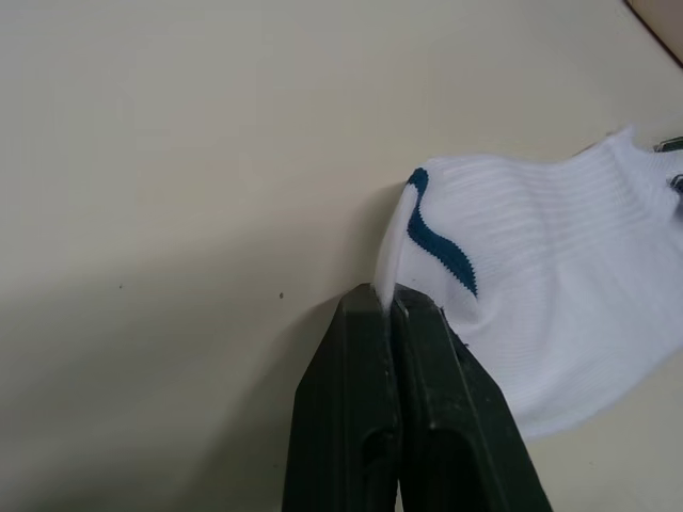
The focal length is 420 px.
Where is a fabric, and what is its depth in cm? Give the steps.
Position in the image: (551, 264)
Endpoints: (519, 161), (561, 429)
Span in pixels = √((561 − 519)² + (429 − 161)²) = 271 px
True span ≈ 7.9 cm
Distance = focal length × true span / span in pixels = 420 × 7.9 / 271 = 12.2 cm
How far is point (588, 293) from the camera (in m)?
0.13
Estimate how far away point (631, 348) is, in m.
0.13
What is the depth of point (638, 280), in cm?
14.4
